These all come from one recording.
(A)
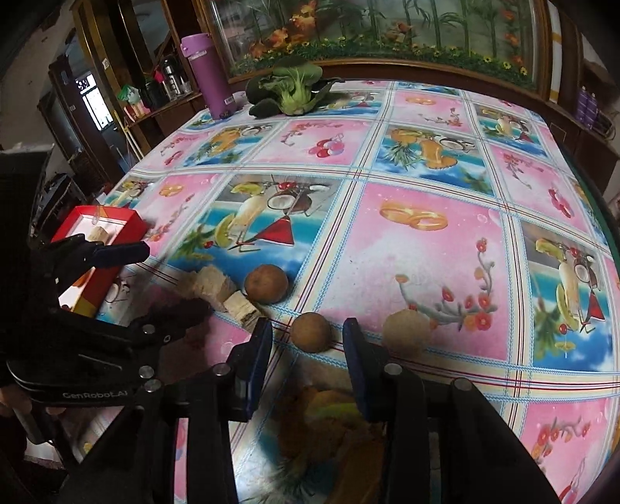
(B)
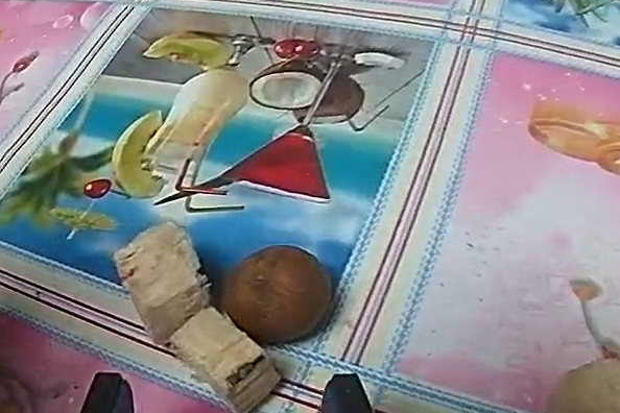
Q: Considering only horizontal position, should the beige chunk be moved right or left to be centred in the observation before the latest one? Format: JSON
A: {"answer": "left"}
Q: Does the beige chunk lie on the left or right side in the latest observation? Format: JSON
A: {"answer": "left"}
